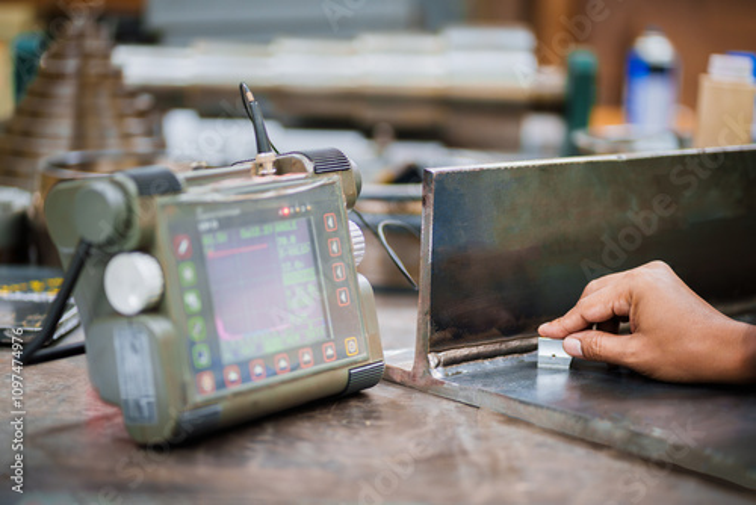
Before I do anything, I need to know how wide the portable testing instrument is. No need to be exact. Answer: My estimate is 26 centimeters.
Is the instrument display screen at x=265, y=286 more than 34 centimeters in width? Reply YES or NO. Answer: NO
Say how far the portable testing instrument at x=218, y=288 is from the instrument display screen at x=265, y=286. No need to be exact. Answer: About 5 centimeters, straight-line.
